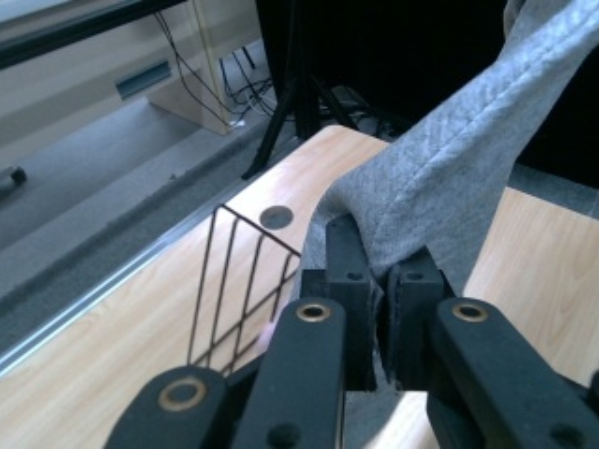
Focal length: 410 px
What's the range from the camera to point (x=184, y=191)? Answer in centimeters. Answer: About 157.9 cm from the camera.
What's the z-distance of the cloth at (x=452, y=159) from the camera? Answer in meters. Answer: Roughly 0.083 m from the viewpoint.
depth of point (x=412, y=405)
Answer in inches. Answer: 15.5 in, roughly.
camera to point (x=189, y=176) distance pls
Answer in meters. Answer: 1.637 m, roughly.
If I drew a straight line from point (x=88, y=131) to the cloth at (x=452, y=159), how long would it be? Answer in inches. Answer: I get 84.0 in.
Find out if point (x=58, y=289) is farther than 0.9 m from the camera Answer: Yep
